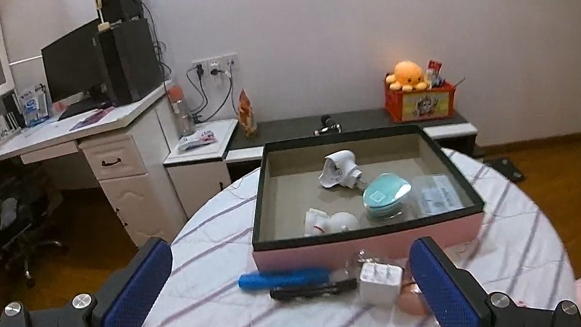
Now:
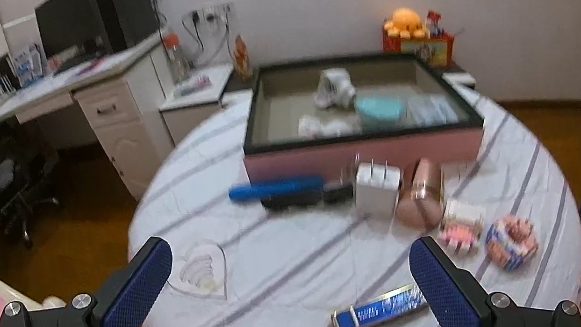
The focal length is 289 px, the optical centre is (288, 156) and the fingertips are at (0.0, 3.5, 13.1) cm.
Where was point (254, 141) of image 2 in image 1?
[262, 236]
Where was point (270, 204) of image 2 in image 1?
[279, 295]
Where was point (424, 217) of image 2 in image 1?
[423, 306]
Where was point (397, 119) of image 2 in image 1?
[400, 205]
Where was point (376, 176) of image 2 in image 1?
[379, 274]
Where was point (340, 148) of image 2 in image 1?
[346, 243]
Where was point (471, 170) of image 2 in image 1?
[471, 252]
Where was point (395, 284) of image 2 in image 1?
out of view
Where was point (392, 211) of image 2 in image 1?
[393, 301]
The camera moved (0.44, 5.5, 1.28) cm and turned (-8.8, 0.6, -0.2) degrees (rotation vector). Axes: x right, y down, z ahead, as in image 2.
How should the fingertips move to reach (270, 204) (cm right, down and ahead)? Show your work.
In image 1: (279, 295)
Lens distortion: too large to triangulate
Depth by eye ~ 28.6 cm
Right of the camera = (x - centre x) * depth / focal length = (270 - 288) * 28.6 / 289 = -1.8 cm
Down from the camera = (y - centre y) * depth / focal length = (204 - 156) * 28.6 / 289 = 4.8 cm
Offset = (right, down, depth) - fingertips = (-1.8, 4.8, 28.6) - (0.0, 3.5, 13.1) = (-1.8, 1.3, 15.5) cm
Between the fingers? no
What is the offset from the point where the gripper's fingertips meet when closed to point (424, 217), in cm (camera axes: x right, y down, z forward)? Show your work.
In image 1: (423, 306)
Lens distortion: too large to triangulate
Depth by eye ~ 23.9 cm
Right of the camera ~ 12.5 cm
Down from the camera ~ 5.6 cm
Offset = (right, down, depth) - fingertips = (12.5, 5.6, 23.9) - (0.0, 3.5, 13.1) = (12.5, 2.1, 10.8) cm
Between the fingers? no
